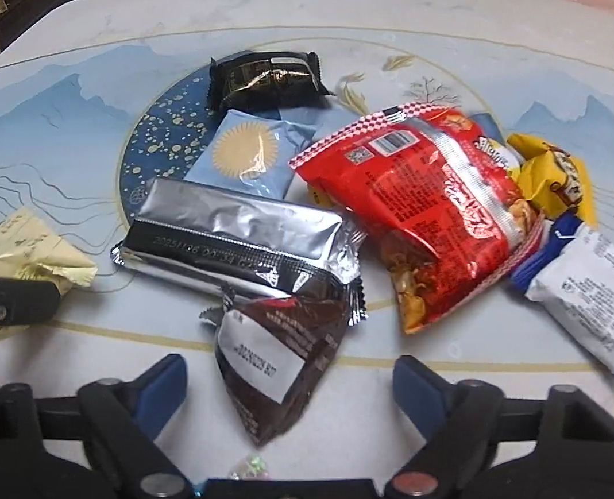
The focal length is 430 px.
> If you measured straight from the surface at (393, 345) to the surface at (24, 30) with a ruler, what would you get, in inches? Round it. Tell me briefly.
The real-world distance between the surface at (393, 345) and the surface at (24, 30) is approximately 111 in.
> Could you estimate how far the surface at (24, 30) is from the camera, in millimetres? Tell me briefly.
Relative to the camera, the surface at (24, 30) sits at a depth of 1917 mm.
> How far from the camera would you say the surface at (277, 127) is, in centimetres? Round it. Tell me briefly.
The camera is separated from the surface at (277, 127) by 23 cm.
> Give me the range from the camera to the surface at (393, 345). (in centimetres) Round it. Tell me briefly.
The estimated depth of the surface at (393, 345) from the camera is 18 cm.
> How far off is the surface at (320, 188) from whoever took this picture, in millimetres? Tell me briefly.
The z-distance from the camera to the surface at (320, 188) is 195 mm.
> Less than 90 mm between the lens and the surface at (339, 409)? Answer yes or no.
no
